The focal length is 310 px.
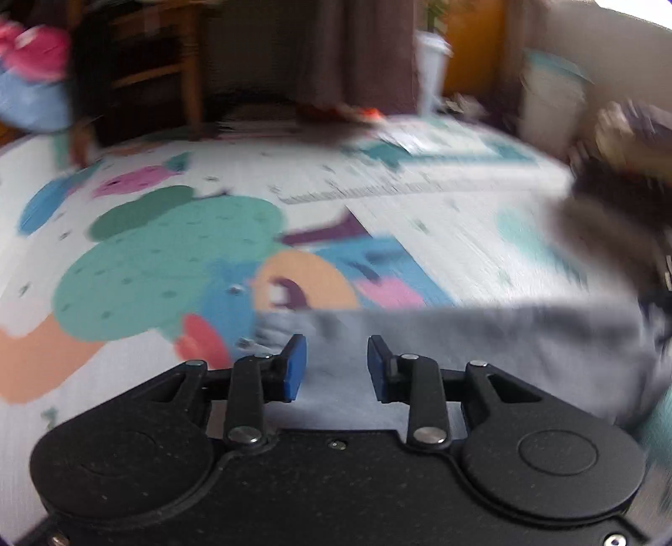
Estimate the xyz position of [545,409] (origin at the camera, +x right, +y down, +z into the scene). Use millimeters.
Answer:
(54, 36, 62)

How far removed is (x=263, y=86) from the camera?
3.371 feet

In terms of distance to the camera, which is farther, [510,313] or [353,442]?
[510,313]

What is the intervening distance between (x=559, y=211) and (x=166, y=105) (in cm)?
124.3

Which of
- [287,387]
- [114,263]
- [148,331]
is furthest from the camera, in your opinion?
[114,263]

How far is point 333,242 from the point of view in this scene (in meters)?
0.39

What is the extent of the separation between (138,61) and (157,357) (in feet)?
2.83

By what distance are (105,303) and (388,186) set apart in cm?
47.3

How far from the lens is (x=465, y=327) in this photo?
26.9cm

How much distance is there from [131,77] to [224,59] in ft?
1.52

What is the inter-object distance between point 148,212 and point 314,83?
59.0 centimetres

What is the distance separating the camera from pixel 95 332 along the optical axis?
246mm

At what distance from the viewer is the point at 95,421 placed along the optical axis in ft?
0.17

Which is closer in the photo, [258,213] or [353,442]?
[353,442]

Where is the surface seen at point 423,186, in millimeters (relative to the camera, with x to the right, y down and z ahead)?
(158, -158, 548)

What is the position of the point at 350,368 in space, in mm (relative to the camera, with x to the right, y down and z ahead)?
(9, 73, 227)

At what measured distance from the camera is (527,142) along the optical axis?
1.21 metres

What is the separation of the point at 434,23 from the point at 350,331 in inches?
56.37

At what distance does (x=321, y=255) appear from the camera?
0.36 metres

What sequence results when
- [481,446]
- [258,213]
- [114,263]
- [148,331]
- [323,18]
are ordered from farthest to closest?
[323,18], [258,213], [114,263], [148,331], [481,446]

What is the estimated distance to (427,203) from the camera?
1.629 ft

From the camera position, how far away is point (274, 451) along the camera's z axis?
0.06 m

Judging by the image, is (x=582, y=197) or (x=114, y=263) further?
(x=582, y=197)
